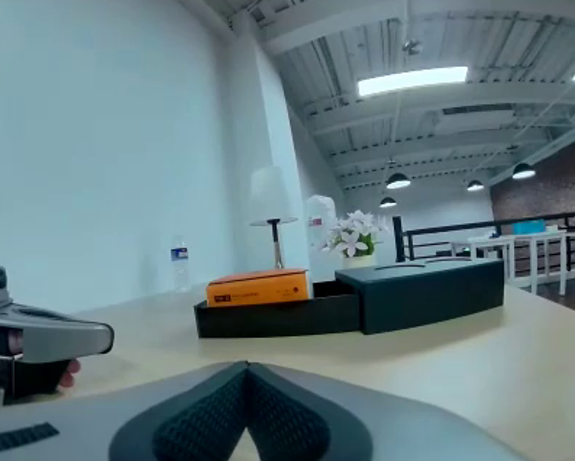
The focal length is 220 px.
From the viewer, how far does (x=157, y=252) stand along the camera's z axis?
2.356 feet

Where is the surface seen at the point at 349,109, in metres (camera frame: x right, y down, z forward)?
(0.872, -1.650, 2.842)

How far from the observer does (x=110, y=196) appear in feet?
1.89

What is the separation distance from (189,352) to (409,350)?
25.5cm

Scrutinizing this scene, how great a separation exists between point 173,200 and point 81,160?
38.3 cm

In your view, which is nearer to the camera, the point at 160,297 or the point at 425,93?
the point at 160,297

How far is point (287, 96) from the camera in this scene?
2.50m

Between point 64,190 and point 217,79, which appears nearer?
point 64,190

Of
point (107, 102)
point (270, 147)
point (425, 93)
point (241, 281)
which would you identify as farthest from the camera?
point (425, 93)

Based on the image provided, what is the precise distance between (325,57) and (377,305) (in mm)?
2561

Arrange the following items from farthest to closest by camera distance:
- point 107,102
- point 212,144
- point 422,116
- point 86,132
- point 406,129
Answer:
point 406,129 → point 422,116 → point 212,144 → point 107,102 → point 86,132

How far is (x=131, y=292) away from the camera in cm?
59.0

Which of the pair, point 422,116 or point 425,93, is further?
point 422,116

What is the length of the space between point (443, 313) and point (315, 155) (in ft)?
10.76

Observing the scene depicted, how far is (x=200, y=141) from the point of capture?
1035 millimetres

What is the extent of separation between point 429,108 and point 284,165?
2.57 meters

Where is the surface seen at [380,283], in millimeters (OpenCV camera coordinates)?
(115, 62, 258)

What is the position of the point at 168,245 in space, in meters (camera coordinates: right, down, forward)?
(-0.461, 0.053, 0.774)

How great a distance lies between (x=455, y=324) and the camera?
0.24 metres

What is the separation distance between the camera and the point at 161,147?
797 millimetres

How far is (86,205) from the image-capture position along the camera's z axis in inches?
19.45

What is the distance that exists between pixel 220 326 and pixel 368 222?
462 mm

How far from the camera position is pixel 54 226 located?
0.40 metres
